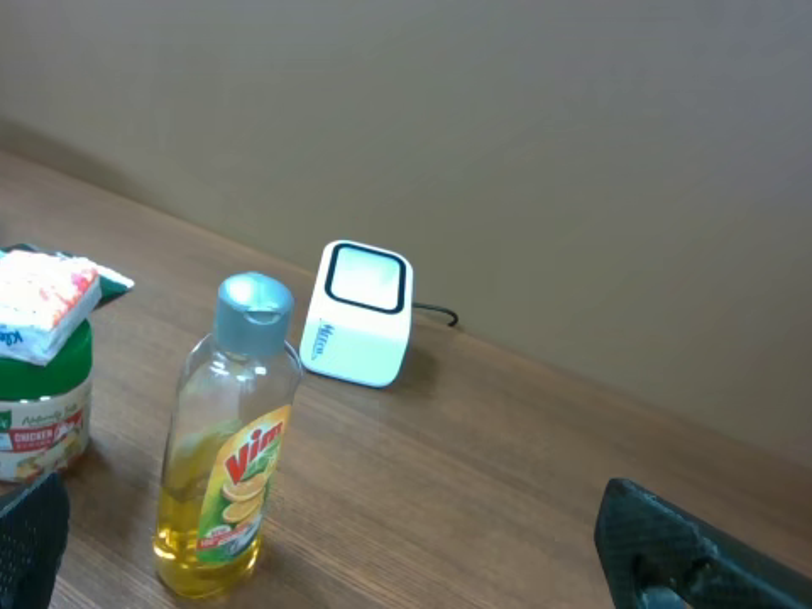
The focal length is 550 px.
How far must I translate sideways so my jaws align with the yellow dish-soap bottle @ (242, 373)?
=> left: 38mm
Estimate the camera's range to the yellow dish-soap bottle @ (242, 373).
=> around 226mm
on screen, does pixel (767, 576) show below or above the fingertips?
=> below
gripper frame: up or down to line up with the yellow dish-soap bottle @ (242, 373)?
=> down
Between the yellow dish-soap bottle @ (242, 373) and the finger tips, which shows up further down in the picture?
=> the finger tips
